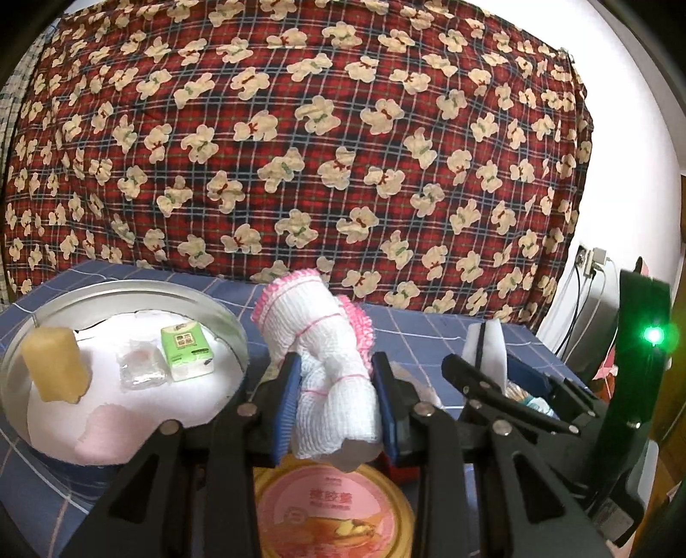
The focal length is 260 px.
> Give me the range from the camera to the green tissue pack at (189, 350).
23.0cm
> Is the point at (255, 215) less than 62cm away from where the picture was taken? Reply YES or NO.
YES
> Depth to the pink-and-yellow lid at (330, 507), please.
11.2cm
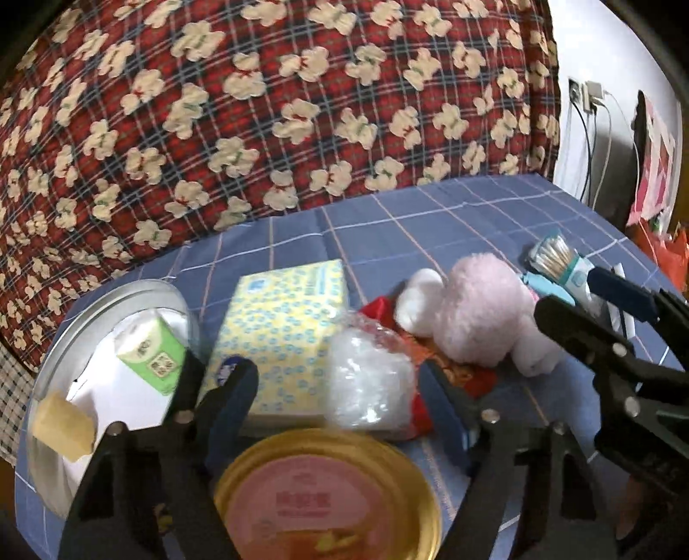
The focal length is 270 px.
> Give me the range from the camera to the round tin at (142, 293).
24.0cm
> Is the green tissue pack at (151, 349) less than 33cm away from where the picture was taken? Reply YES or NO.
YES
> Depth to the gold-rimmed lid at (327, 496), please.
9.1cm
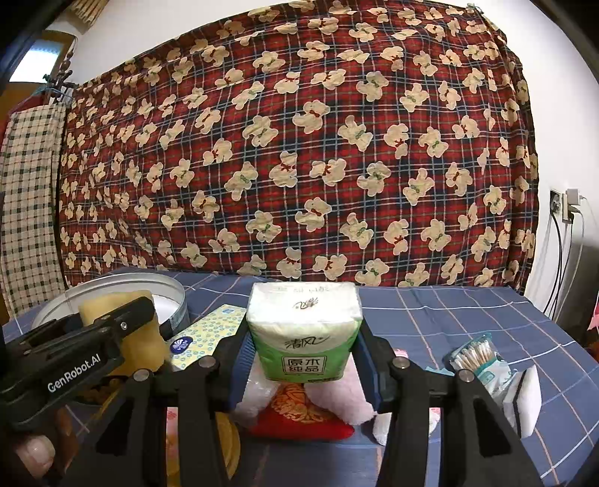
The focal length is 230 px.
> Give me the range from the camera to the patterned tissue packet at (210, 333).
21.6cm
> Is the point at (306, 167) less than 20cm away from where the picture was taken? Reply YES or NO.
NO
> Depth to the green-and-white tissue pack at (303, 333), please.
9.0cm
